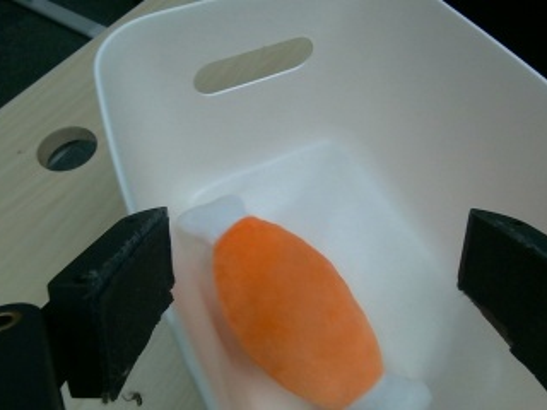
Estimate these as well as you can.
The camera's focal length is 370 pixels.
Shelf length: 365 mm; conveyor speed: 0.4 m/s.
Q1. How distant is pixel 147,224 from the orange-and-white oval plush toy at 293,315?
A1. ~150 mm.

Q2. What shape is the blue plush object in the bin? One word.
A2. Orange

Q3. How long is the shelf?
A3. 365 mm

Q4. For pixel 178,368 and pixel 147,224, which is farther from the camera?
A4. Pixel 178,368.

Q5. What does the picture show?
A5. An orange, oval plush object with white ends lies in a white plastic bin on a light wooden surface, with black gripper jaws on either side.

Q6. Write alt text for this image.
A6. A soft orange object with white ends sits inside a white bin between two black gripper jaws.

Q7. Find the depth of pixel 323,19.
A7. ~238 mm.

Q8. I'd like the distance from the camera to the orange-and-white oval plush toy at 293,315.
A8. ~218 mm.

